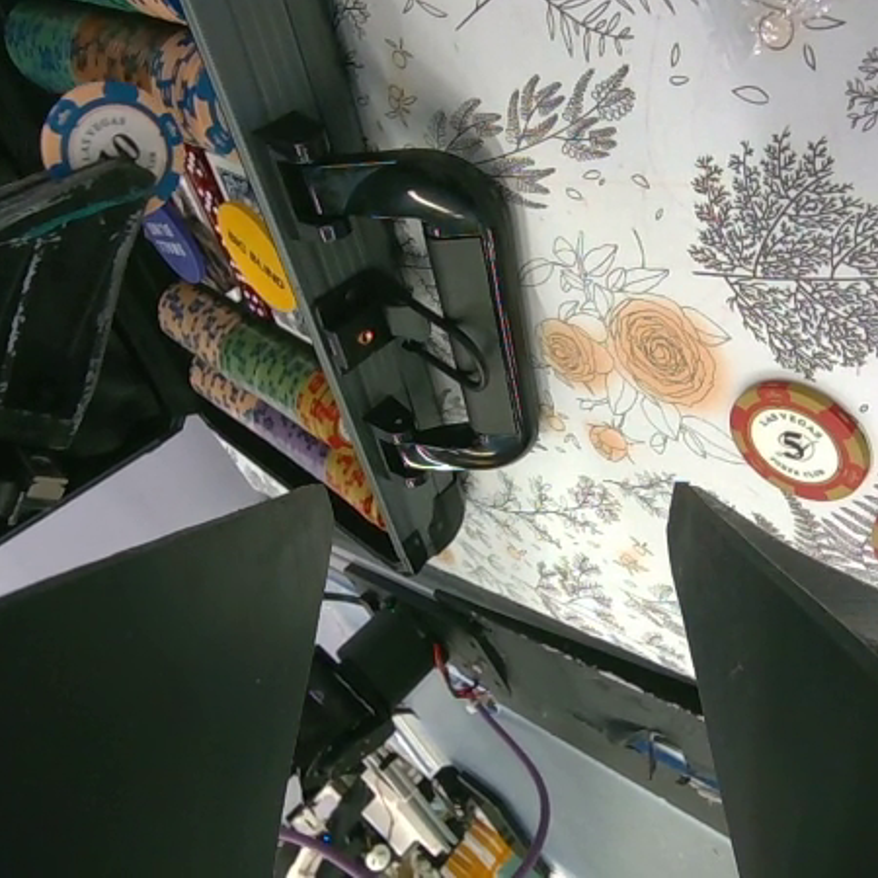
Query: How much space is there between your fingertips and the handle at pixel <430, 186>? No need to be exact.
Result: 11 centimeters.
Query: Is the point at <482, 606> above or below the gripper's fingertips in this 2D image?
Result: Below.
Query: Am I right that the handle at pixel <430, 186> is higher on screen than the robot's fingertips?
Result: Yes.
